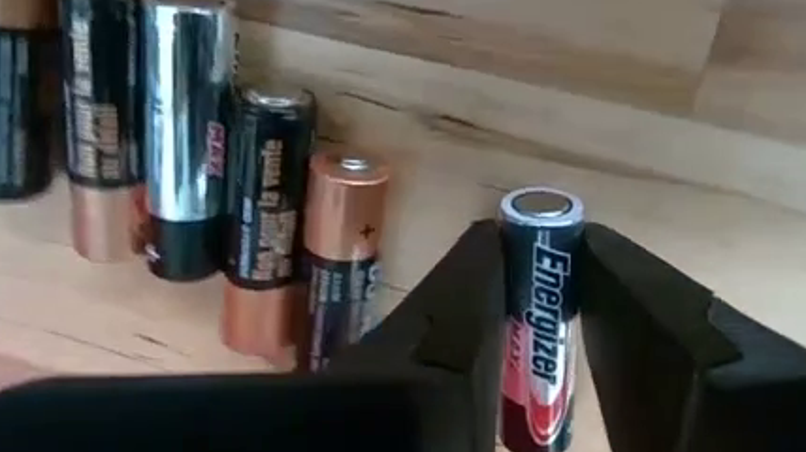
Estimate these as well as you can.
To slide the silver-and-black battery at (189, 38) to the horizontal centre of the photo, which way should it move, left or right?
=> right
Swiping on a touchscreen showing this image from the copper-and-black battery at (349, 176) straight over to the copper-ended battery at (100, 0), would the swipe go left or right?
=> left
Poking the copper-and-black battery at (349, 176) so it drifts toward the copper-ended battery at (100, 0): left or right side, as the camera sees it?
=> right
